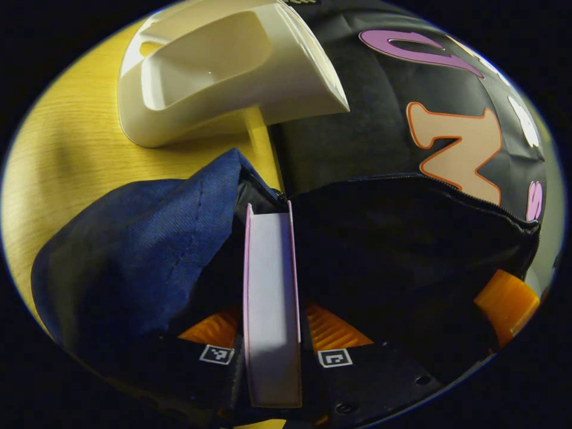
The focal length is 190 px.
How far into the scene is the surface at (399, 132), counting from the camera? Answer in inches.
The camera is 12.2 inches from the surface at (399, 132).
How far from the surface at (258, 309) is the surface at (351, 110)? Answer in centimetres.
I get 41.5 centimetres.
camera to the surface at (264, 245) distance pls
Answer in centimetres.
I'd say 11.8 centimetres.
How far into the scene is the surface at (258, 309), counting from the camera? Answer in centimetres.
Around 9.3 centimetres.
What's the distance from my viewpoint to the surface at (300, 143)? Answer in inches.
About 15.4 inches.
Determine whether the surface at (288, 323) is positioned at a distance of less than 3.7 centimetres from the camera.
No.
